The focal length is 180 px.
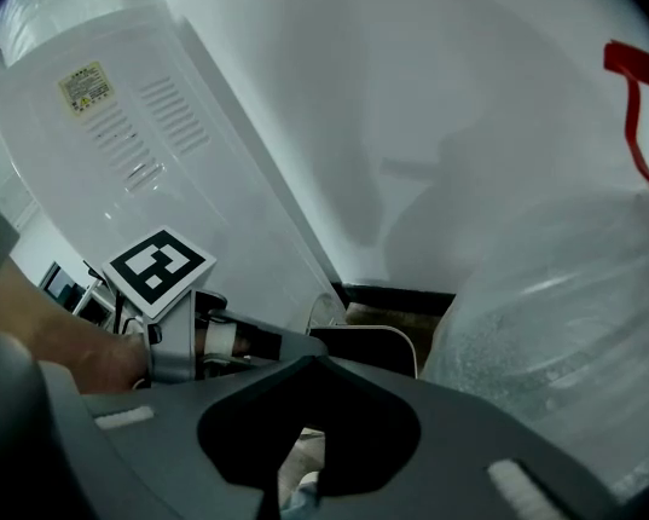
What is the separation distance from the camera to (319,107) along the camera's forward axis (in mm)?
194

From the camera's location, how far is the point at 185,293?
0.097 m

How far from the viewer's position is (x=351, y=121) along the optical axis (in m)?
0.195

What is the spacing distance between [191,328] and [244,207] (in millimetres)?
210

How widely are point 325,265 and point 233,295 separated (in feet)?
0.727

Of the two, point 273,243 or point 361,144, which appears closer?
point 361,144

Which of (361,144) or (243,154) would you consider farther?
(243,154)

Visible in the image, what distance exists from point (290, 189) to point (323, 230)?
101 millimetres

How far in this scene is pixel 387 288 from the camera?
401mm

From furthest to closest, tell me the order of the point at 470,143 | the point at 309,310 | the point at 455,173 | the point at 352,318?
the point at 352,318
the point at 309,310
the point at 455,173
the point at 470,143

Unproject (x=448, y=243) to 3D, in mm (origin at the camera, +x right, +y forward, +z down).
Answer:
(194, 253, -27)

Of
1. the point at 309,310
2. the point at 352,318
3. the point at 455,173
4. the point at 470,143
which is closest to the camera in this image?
the point at 470,143

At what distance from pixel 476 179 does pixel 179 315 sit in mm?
309

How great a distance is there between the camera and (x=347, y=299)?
497 millimetres

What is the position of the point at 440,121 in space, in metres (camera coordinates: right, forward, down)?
(0.123, 0.151, -0.149)

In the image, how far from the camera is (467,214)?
0.681 feet

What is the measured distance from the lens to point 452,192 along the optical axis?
0.654 feet

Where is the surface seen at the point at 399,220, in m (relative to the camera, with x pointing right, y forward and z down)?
(0.116, 0.270, -0.062)

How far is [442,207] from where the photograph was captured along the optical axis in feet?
0.722

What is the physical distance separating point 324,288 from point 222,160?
0.319 m

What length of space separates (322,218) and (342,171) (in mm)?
105

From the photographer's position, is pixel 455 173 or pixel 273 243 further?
pixel 273 243

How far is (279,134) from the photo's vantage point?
0.245 metres
